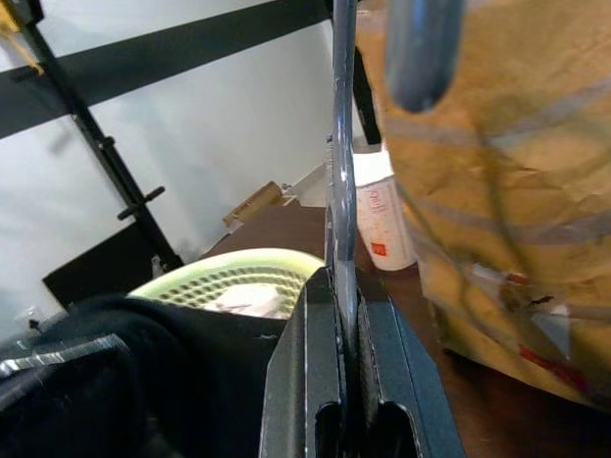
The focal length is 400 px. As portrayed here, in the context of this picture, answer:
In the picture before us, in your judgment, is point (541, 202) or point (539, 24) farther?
point (541, 202)

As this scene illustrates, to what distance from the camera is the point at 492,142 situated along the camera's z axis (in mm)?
164

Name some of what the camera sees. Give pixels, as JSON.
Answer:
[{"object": "wire", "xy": [341, 160]}]

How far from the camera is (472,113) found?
163 mm

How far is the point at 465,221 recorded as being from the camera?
0.685 ft

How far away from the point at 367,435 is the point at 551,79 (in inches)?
5.27

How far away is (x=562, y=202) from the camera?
0.533ft

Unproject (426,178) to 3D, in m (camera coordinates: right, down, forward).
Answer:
(0.064, -0.027, 0.211)

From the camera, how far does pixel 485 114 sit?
158mm

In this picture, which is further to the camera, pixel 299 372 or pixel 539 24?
pixel 539 24

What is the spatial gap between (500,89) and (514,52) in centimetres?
1.4

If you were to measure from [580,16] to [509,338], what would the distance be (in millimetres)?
193

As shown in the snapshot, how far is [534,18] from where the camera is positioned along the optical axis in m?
0.128

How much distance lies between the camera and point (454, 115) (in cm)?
17.1

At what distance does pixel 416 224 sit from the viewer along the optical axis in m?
0.249

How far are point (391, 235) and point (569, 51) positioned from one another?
0.328m

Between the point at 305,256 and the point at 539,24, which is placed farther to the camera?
the point at 305,256

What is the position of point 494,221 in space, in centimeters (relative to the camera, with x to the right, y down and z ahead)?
(9.2, -0.4, 19.3)
